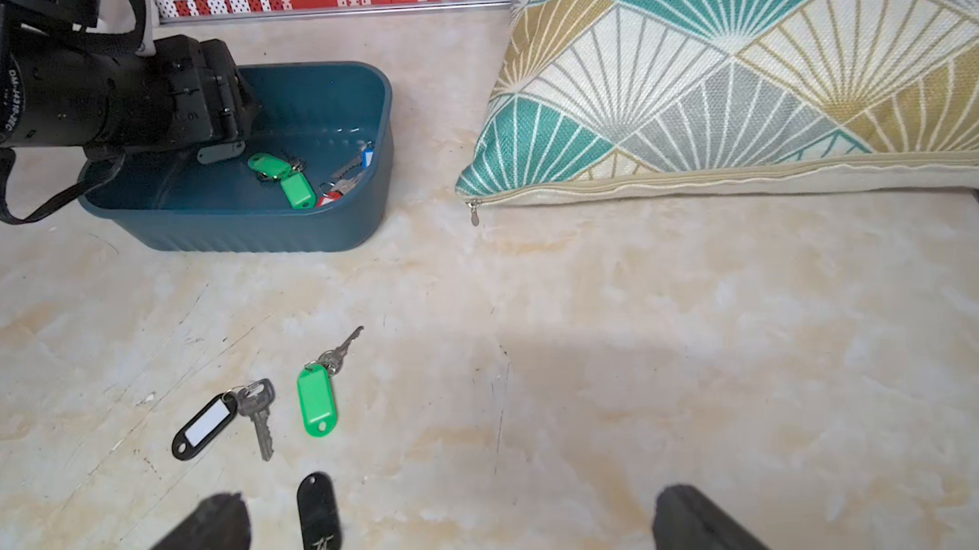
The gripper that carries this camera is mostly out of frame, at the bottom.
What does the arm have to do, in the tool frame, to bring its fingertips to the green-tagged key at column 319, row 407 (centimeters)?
left: 9.1 / down: 12.4 / forward: 17.0

